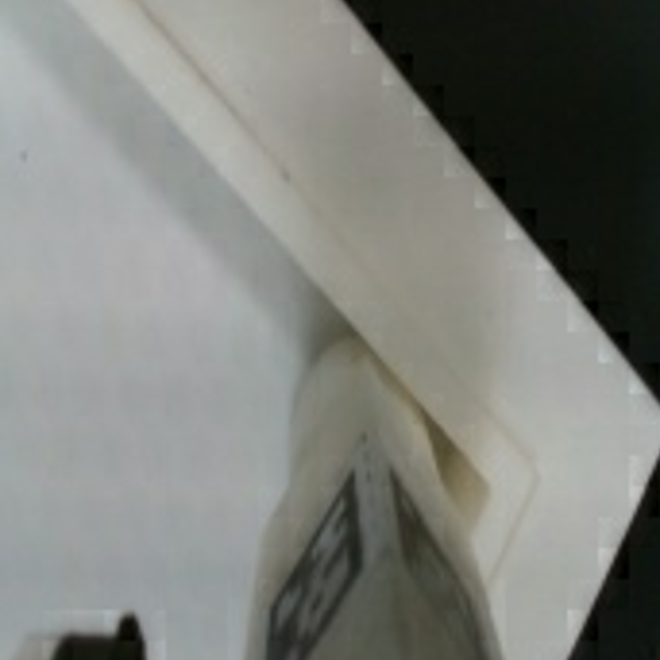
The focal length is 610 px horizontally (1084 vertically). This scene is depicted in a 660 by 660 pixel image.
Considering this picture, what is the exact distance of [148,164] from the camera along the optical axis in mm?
142

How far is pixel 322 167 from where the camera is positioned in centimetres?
11.4

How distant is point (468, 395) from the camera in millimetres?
121

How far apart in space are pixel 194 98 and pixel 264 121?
1.3 cm

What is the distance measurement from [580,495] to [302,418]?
6.1 cm

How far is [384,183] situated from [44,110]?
7.9 centimetres

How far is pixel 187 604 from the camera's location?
0.16 meters

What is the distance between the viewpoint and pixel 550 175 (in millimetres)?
143

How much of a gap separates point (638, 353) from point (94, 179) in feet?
0.44

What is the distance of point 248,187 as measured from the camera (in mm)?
115

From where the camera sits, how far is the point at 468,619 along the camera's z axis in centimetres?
9.0

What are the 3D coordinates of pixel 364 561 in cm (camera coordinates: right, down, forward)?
(0.5, 1.7, 8.1)

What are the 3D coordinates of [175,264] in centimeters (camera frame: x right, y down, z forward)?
(-3.6, -0.9, 14.5)

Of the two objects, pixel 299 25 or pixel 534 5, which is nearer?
pixel 299 25

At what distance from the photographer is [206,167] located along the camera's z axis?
0.14m

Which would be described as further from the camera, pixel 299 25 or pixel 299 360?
pixel 299 360

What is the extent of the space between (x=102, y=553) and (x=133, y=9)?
0.08m

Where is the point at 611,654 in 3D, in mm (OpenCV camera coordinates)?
(77, 50, 162)

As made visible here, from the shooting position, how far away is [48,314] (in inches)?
5.77

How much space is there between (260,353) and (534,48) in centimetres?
7.6

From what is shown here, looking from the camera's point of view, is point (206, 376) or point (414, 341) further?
point (206, 376)
